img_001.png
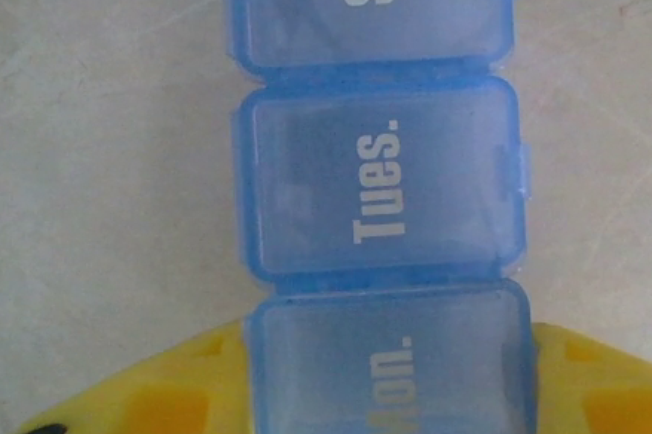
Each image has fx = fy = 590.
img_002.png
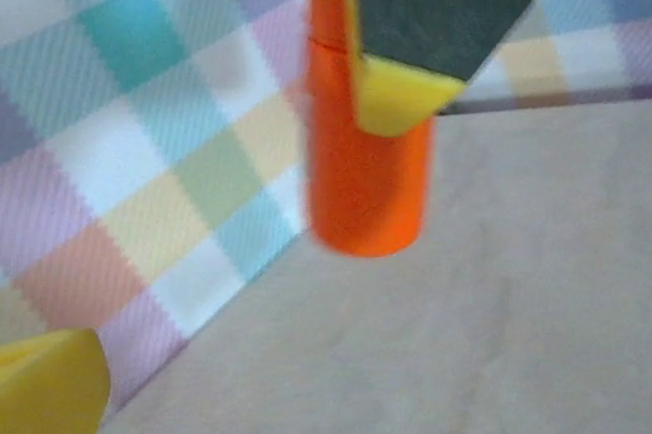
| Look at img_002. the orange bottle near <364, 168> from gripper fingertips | 4.9 inches. |
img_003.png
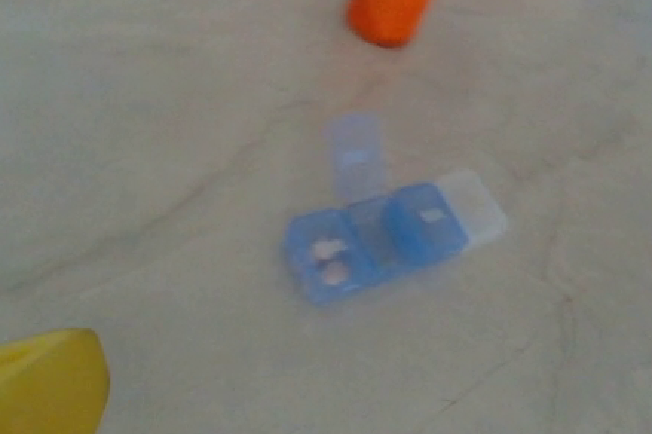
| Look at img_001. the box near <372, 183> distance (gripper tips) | 1.3 inches. |
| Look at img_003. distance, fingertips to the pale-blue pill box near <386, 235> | 7.3 inches. |
